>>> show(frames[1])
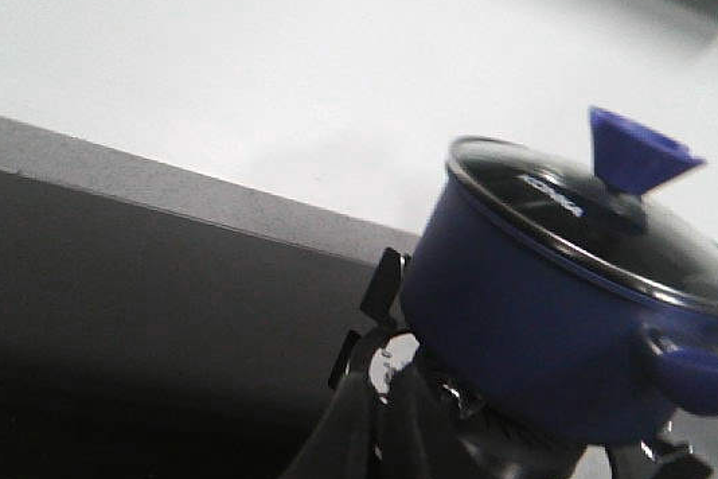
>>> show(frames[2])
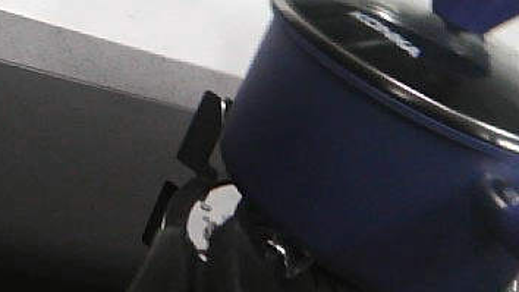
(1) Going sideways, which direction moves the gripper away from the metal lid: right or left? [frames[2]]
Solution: left
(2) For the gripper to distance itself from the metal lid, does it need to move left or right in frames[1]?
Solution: left
